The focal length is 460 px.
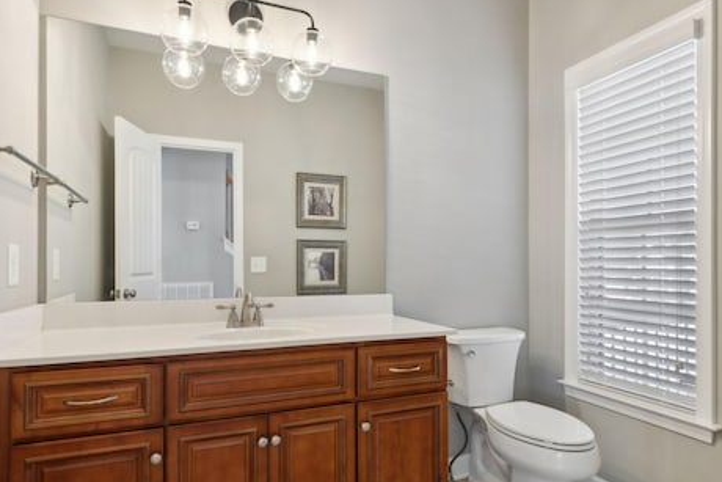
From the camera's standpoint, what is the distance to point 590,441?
1.76 m

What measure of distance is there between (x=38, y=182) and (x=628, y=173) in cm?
243

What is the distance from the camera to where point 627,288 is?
6.97 feet

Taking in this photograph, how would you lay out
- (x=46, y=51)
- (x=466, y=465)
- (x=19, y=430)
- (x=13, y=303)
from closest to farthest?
(x=19, y=430) < (x=13, y=303) < (x=46, y=51) < (x=466, y=465)

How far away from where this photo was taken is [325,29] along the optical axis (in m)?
2.21

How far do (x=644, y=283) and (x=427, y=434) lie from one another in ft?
3.89

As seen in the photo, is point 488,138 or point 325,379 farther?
point 488,138

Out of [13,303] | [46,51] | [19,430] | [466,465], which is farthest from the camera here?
[466,465]

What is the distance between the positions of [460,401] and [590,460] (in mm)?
615

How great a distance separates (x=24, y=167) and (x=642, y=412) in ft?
8.57

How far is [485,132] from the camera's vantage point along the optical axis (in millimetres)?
2588

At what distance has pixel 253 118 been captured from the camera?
2055 millimetres

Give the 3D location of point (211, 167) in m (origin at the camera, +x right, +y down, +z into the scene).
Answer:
(-0.64, -0.31, 1.97)

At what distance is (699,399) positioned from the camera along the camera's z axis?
1.80 meters

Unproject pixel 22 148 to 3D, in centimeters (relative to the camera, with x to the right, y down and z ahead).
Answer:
(-112, -30, 152)

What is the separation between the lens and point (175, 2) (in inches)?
76.4

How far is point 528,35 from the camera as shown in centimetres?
275

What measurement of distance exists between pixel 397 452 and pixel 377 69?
174cm

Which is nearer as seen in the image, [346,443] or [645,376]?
[346,443]

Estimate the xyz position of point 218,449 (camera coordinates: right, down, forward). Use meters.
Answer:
(-0.44, 0.65, 1.38)

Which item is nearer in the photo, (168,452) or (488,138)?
(168,452)

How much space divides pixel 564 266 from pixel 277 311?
1526mm

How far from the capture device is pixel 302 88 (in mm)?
2122
